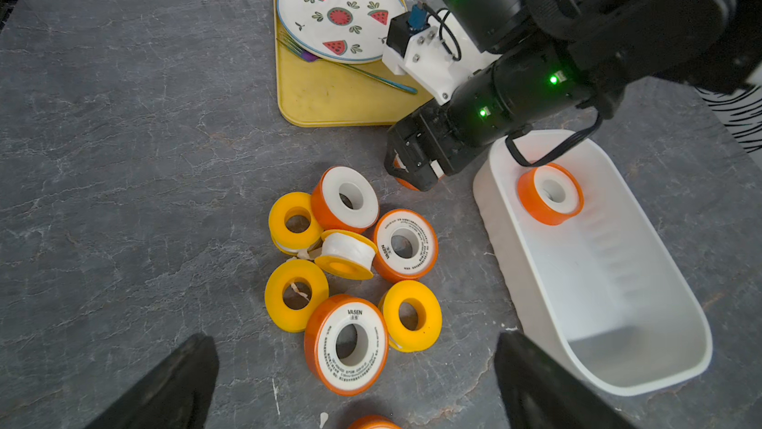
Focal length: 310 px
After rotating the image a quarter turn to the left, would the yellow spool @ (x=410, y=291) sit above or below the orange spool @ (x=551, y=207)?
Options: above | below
below
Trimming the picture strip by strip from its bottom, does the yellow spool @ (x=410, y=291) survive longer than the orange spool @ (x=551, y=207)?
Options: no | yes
no
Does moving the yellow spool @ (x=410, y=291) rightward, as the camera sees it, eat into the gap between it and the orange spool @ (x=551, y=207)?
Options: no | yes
yes
